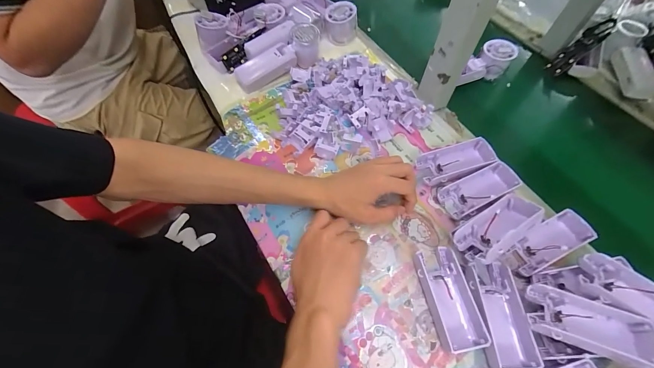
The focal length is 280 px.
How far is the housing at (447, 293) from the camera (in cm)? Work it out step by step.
Edges: (437, 247), (472, 350)
Physical span ≈ 12.5 cm
Apparent span = √((472 − 437)² + (350 − 247)²) = 109 px
Depth = focal length × physical span / apparent span = 280 × 12.5 / 109 = 32.1 cm
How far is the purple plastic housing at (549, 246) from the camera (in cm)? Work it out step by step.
Edges: (508, 265), (585, 220)
Physical span ≈ 11.4 cm
Apparent span = √((585 − 508)² + (265 − 220)²) = 89 px
Depth = focal length × physical span / apparent span = 280 × 11.4 / 89 = 35.9 cm
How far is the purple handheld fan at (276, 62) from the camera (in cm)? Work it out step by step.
Edges: (242, 89), (319, 32)
Physical span ≈ 17.5 cm
Apparent span = √((319 − 242)² + (89 − 32)²) = 96 px
Depth = focal length × physical span / apparent span = 280 × 17.5 / 96 = 51.0 cm
